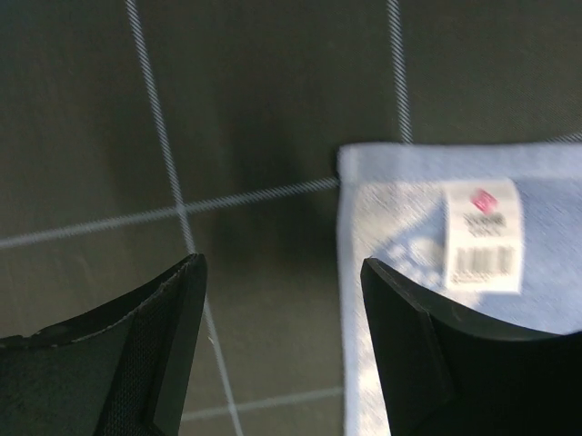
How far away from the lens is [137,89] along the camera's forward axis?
14.8 cm

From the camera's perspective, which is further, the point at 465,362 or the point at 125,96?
the point at 125,96

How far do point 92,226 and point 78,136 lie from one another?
4.0 centimetres

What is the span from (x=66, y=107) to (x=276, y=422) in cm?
18.2

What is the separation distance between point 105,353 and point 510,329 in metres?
0.080

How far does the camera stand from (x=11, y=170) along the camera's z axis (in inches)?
6.07

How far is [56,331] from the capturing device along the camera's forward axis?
0.237ft

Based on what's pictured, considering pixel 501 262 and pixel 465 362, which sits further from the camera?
pixel 501 262

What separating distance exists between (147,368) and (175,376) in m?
0.023

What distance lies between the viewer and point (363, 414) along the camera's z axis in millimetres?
188

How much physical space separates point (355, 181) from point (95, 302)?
135 mm

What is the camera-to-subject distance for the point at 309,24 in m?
0.143

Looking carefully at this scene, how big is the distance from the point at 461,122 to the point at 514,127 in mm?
24

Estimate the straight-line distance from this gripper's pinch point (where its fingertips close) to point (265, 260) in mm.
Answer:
20

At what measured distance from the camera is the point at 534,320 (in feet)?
0.581

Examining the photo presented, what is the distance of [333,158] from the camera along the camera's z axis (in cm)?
15.6

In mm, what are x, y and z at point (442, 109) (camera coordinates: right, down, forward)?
(64, -47, 152)

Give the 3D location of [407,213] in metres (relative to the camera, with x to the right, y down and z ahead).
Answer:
(0.053, -0.003, 0.162)

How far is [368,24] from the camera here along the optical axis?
143 mm

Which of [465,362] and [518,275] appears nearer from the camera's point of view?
[465,362]

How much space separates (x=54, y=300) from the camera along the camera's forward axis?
169 millimetres

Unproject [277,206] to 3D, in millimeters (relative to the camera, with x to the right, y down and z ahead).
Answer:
(-6, -6, 161)

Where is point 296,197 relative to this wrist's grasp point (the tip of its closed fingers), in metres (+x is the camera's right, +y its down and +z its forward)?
(0.005, -0.028, 0.010)

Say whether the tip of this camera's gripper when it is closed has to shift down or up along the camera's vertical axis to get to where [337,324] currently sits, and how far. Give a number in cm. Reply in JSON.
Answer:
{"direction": "down", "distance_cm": 3.3}

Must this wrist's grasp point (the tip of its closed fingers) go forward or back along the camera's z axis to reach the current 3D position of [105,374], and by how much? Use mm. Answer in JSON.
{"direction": "back", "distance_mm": 82}
